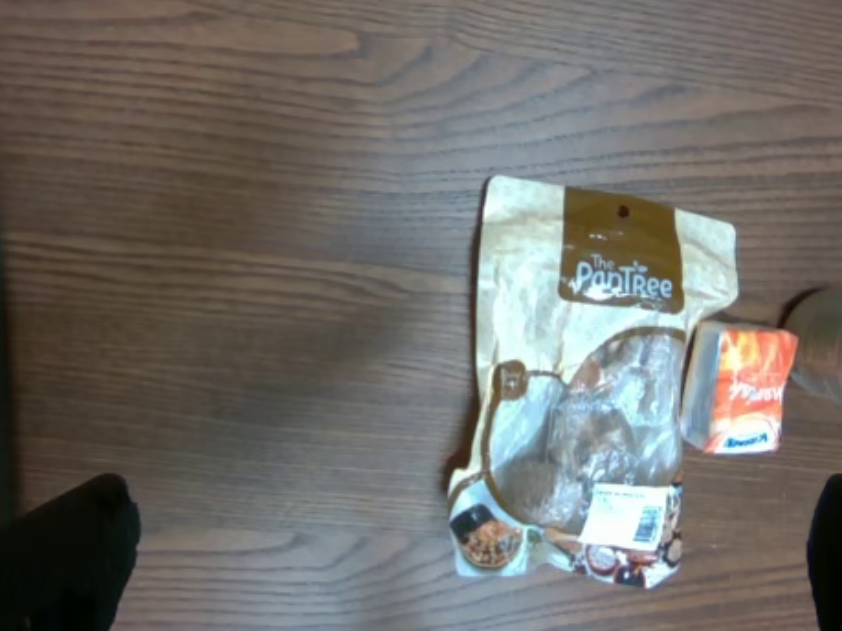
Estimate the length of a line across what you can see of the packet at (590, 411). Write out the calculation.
Real size ≈ 21.4 cm
Edges: (571, 569), (617, 194)
Size in the image = sqrt((617 - 571)^2 + (569 - 194)^2) = 378 px
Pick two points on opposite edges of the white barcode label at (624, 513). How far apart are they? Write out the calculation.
Real size ≈ 3.6 cm
Edges: (620, 548), (628, 486)
Size in the image = sqrt((628 - 620)^2 + (548 - 486)^2) = 63 px
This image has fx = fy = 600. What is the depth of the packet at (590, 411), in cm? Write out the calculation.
Depth = focal length * real size / size in the image = 600 * 21.4 / 378 = 34.0 cm
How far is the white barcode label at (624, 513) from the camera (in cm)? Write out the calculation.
Depth = focal length * real size / size in the image = 600 * 3.6 / 63 = 34.3 cm
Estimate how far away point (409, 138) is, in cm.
32.6
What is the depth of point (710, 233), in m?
0.345
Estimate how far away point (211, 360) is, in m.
0.330
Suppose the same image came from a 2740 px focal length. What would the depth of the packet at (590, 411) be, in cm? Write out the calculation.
Depth = focal length * real size / size in the image = 2740 * 21.4 / 378 = 155.1 cm
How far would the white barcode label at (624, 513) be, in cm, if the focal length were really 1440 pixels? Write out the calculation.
Depth = focal length * real size / size in the image = 1440 * 3.6 / 63 = 82.3 cm
